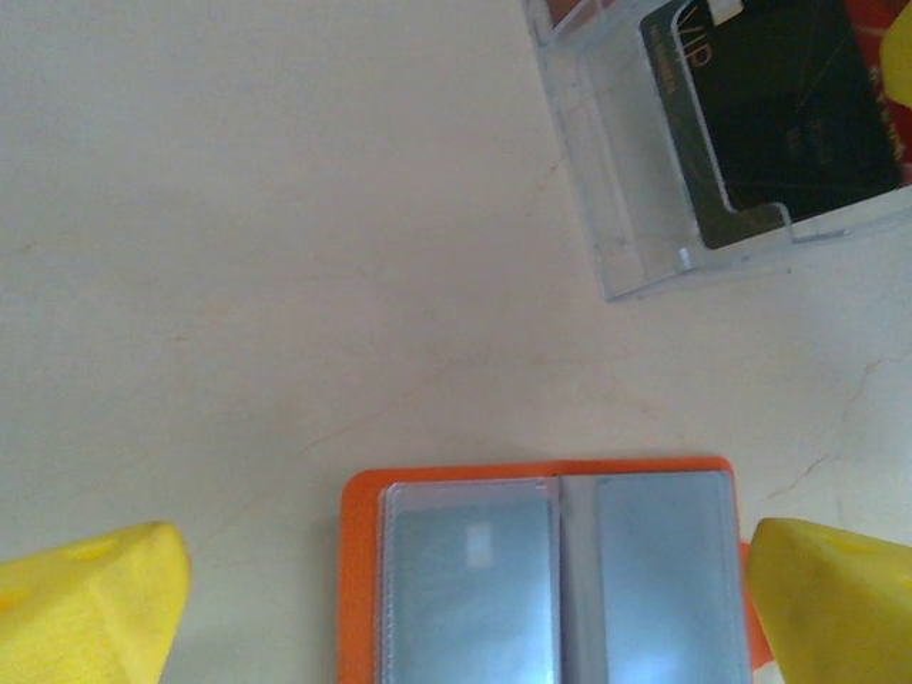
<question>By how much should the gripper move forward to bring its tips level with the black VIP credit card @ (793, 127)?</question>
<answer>approximately 10.8 cm</answer>
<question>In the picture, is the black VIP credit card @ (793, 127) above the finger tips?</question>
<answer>yes</answer>
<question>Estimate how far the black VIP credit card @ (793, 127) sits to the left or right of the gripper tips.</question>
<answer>9.8 cm right</answer>
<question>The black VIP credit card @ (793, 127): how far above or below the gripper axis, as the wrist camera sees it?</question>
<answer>5.8 cm up</answer>
